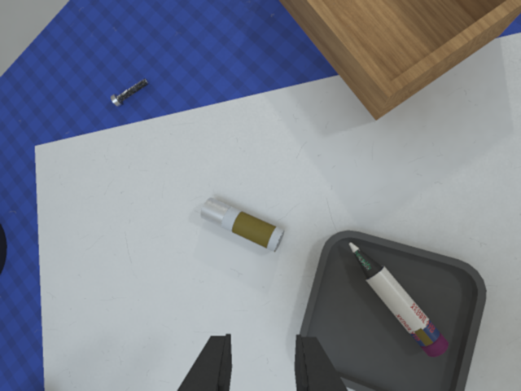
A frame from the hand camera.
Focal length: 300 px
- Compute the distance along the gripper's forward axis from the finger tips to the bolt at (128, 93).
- 196 millimetres
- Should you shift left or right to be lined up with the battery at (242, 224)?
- Left
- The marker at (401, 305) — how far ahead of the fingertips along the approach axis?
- 74 millimetres
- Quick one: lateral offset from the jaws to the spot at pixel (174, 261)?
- 75 millimetres left
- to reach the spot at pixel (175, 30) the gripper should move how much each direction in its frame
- 83 millimetres left, 142 millimetres up and 223 millimetres forward
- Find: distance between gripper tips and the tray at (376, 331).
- 132 millimetres
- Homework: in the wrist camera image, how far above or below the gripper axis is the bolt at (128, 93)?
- 88 millimetres up
